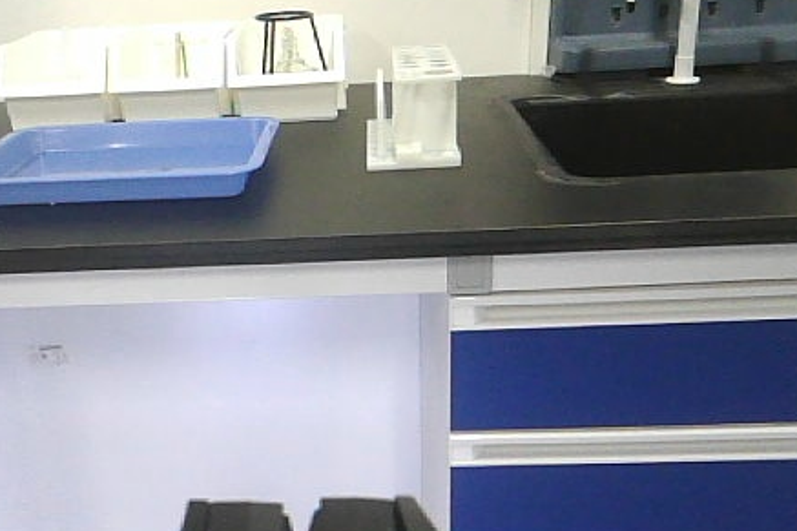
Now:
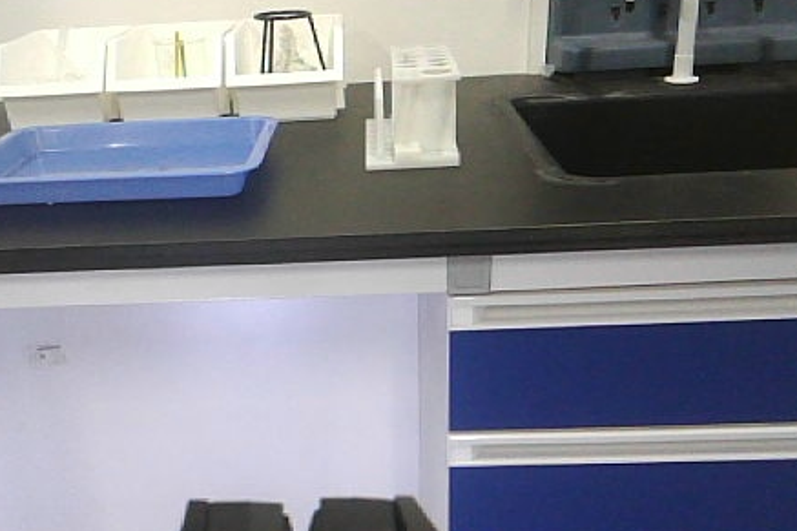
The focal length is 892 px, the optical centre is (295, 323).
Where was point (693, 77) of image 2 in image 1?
[695, 78]
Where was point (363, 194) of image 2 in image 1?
[365, 194]
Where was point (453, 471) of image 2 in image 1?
[454, 471]
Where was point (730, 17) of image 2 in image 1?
[731, 18]
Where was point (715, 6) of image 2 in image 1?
[716, 7]
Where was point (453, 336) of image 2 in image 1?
[454, 336]
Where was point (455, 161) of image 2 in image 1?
[456, 161]
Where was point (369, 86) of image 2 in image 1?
[370, 87]
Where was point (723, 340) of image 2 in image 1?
[724, 340]
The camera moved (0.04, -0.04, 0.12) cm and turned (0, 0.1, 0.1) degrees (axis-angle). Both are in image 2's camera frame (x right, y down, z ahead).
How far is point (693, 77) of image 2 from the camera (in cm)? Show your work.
Same point in image 1: (695, 78)
Lens distortion: small
Corrected for the turn = (695, 78) rotated by (0, -0.1, -0.1) degrees = (693, 77)
Disparity in x = 693 - 693 = 0 px, too small to triangulate
Estimated depth ~ 125.6 cm
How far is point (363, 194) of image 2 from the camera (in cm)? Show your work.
Same point in image 1: (365, 194)
Lens distortion: small
Corrected for the turn = (365, 194) rotated by (0, -0.1, -0.1) degrees = (363, 194)
Disparity in x = 363 - 363 = 0 px, too small to triangulate
Estimated depth ~ 87.9 cm
